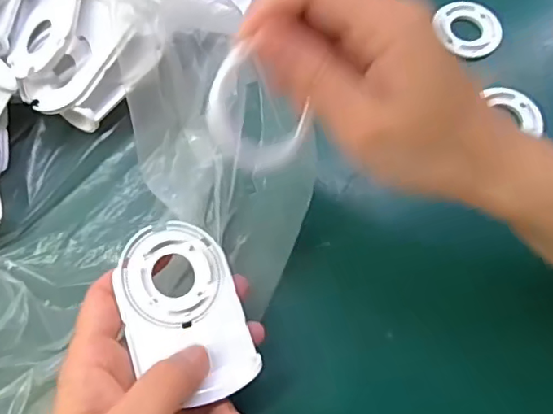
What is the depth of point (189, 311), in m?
0.26
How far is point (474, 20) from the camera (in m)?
0.37
